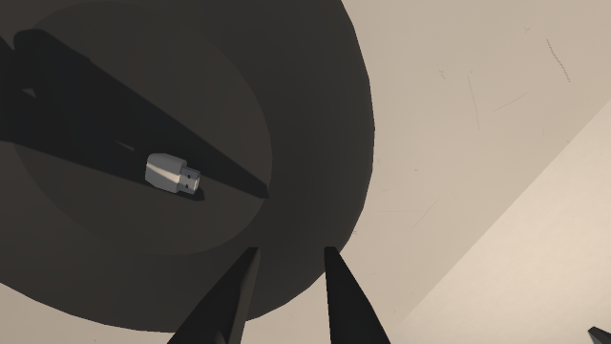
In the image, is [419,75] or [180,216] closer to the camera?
[419,75]

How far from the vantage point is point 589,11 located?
0.343 ft

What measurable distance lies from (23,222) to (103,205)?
46 millimetres

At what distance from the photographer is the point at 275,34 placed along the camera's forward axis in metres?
0.096

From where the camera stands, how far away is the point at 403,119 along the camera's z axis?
122 mm

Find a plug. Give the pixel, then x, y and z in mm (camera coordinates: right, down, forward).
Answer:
(171,174), at (-73, 1, 119)

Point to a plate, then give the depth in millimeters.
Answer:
(197, 104), 114 millimeters

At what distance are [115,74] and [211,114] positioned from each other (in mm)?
48

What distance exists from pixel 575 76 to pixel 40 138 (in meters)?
0.286

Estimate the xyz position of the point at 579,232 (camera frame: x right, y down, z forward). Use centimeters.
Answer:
(153.0, 33.9, 123.1)

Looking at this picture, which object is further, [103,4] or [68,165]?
[68,165]

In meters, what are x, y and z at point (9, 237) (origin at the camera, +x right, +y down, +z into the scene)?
(-0.176, 0.039, 0.131)

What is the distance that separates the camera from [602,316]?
1.478 m

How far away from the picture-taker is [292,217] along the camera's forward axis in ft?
0.431

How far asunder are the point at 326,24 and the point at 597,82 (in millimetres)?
148

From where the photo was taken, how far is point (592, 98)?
0.119 meters

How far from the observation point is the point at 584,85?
11.6cm

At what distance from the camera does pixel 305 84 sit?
0.338ft

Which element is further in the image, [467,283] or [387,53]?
[467,283]
